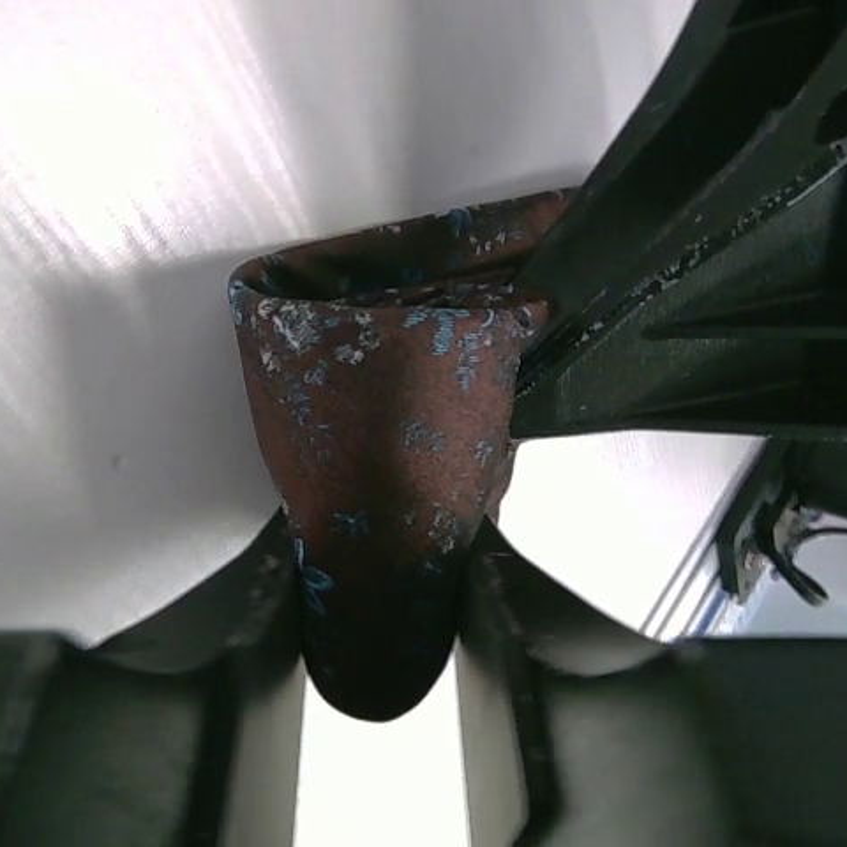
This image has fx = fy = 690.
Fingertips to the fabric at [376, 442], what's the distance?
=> Approx. 2.1 in.
